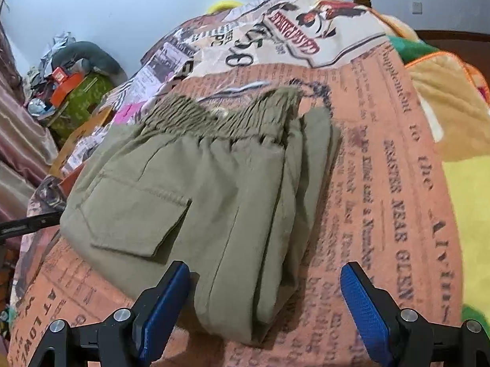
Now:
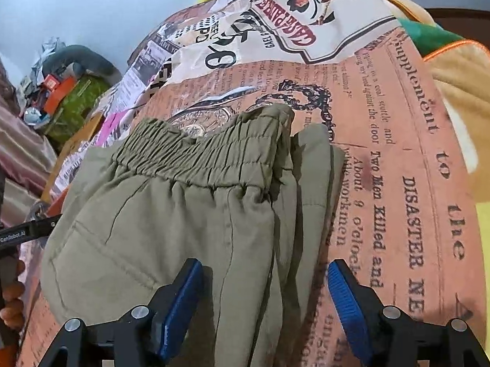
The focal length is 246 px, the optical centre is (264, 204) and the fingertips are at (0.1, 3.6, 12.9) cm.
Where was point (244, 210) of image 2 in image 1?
[261, 149]
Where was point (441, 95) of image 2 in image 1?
[416, 90]
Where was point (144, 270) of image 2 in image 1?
[175, 191]
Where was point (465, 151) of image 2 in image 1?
[433, 126]
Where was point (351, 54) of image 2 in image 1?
[347, 62]
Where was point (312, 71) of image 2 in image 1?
[315, 73]
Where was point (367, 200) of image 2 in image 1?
[357, 152]
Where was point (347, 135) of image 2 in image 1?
[343, 114]
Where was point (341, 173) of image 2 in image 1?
[338, 141]
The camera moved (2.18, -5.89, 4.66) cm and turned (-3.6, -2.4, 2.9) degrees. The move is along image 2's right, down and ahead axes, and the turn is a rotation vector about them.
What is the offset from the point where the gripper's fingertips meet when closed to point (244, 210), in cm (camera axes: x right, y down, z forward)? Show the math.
Match in image 1: (261, 149)
Lens distortion: small
Without the rotation = (261, 149) rotated by (3.6, 2.4, -2.9) degrees = (268, 132)
Parallax in y = 132 - 210 = -78 px
Pixels from centre = 132 - 204 = -72 px
Depth = (focal length * move down - pixels from centre * move ahead) / parallax = (246 * (-5.89) - (-72) * 4.66) / (-78) = (-1448.94 - (-335.52)) / (-78) = -1113.42 / (-78) = 14.3 cm
Right of the camera = (x - centre x) * depth / focal length = (244 - 264) * 14.3 / 246 = -1.2 cm
Down from the camera = (y - centre y) * depth / focal length = (210 - 204) * 14.3 / 246 = 0.3 cm
From the fingertips = (right, down, depth) - fingertips = (-1.2, 0.3, 14.3) - (0.1, 3.6, 12.9) = (-1.3, -3.3, 1.4) cm
If I closed now, would that point be between the fingertips? no
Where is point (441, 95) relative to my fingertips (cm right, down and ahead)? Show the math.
Match in image 1: (416, 90)
Lens distortion: too large to triangulate
Estimated depth ~ 15.9 cm
Right of the camera ~ 15.8 cm
Down from the camera ~ -9.7 cm
From the fingertips = (right, down, depth) - fingertips = (15.8, -9.7, 15.9) - (0.1, 3.6, 12.9) = (15.7, -13.3, 3.0) cm
If I closed now, would that point be between the fingertips? no
